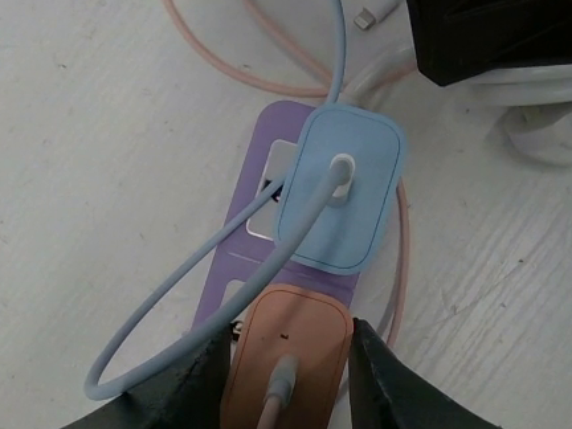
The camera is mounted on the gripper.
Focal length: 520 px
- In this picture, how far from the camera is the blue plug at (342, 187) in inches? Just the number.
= 5.0
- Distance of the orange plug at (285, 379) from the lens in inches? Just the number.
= 4.7
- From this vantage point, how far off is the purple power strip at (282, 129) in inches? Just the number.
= 6.9
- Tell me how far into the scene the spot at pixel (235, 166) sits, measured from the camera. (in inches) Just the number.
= 8.2
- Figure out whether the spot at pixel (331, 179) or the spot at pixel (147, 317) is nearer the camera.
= spot at pixel (331, 179)
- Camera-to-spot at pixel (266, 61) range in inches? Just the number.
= 8.3
